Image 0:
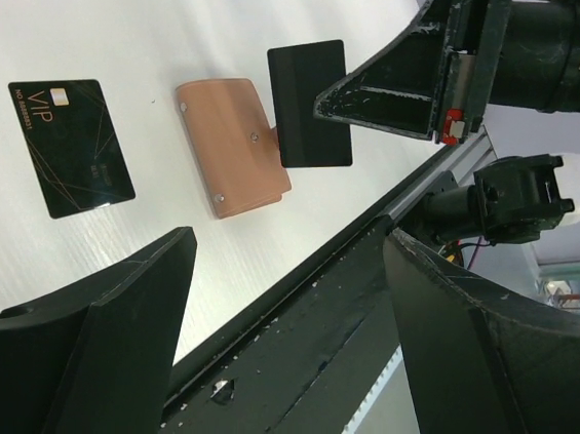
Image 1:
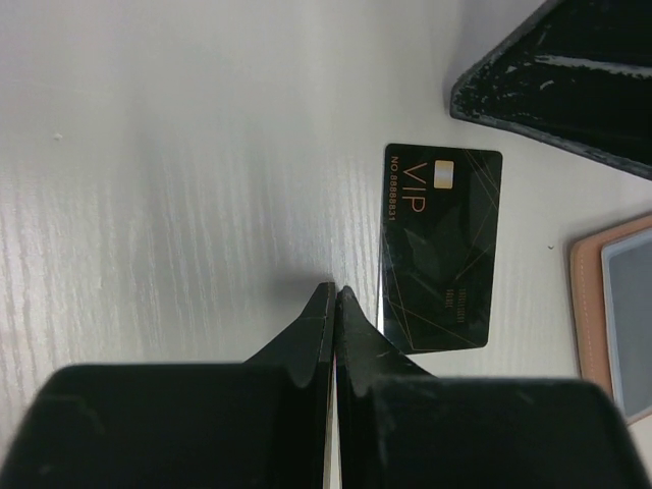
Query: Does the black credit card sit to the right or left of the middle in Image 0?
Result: left
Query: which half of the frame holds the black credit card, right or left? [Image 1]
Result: right
